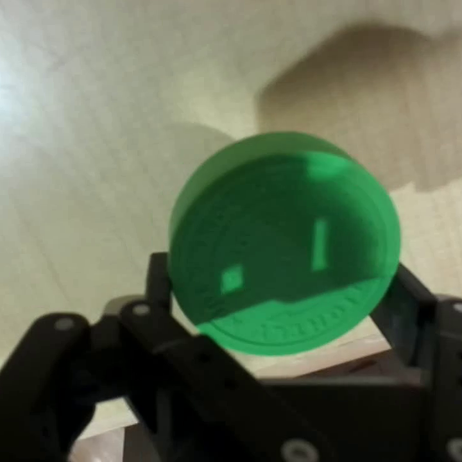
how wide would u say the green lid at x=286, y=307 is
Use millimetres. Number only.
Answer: 67
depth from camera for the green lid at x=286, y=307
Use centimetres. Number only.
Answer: 14.7
